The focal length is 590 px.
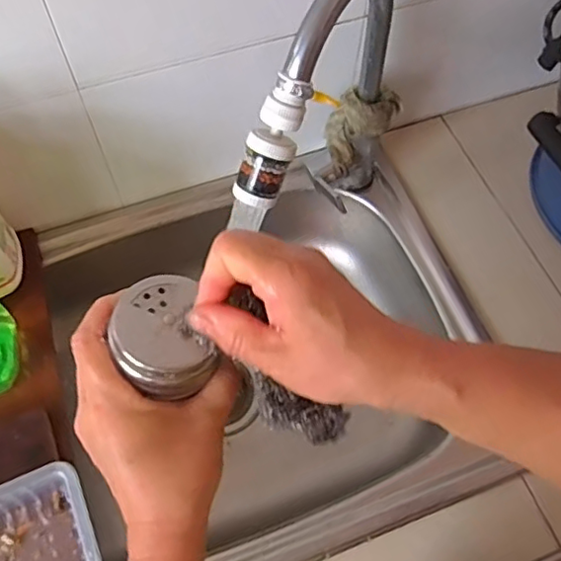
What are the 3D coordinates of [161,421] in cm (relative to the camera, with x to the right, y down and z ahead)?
(-5.9, 6.8, 29.9)

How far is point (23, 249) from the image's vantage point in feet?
2.23

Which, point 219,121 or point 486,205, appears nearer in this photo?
point 219,121

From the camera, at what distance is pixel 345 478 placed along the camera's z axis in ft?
2.47

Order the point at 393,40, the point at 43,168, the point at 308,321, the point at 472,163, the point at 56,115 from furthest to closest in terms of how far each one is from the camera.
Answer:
the point at 472,163
the point at 393,40
the point at 43,168
the point at 56,115
the point at 308,321

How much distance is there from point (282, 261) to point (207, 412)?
0.312 ft

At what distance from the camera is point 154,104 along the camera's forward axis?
2.011 feet

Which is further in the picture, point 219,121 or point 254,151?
point 219,121

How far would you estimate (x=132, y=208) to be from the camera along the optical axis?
2.473ft

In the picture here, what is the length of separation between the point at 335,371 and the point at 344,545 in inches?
14.60

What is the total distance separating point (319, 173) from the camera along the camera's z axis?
0.68m

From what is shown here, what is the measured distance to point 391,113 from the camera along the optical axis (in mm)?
659

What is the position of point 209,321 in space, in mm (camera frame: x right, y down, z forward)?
(-34, 19, 288)

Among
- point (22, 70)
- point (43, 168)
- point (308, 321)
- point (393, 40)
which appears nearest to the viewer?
point (308, 321)

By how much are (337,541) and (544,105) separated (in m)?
0.60

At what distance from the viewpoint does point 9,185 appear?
25.01 inches

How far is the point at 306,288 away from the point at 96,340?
11.2 centimetres

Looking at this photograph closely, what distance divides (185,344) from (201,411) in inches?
1.47

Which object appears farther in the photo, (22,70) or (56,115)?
(56,115)

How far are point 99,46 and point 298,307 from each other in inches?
15.82

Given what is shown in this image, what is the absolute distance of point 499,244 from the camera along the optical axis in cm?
72.5

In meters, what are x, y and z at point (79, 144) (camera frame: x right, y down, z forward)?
(-0.217, -0.148, 0.620)

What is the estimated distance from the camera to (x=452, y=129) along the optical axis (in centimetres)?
81.1
